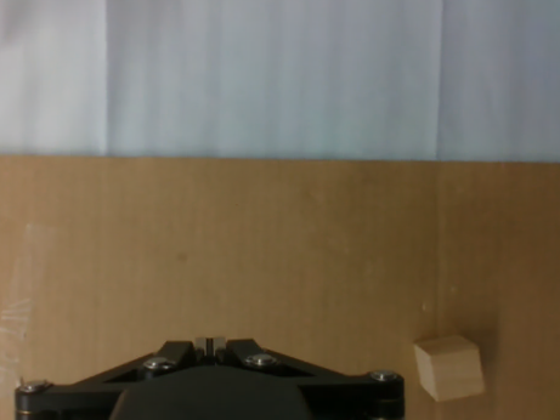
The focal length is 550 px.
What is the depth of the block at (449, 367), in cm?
32.3
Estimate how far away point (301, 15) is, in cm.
35.6
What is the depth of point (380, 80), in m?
0.358
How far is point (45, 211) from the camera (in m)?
0.353
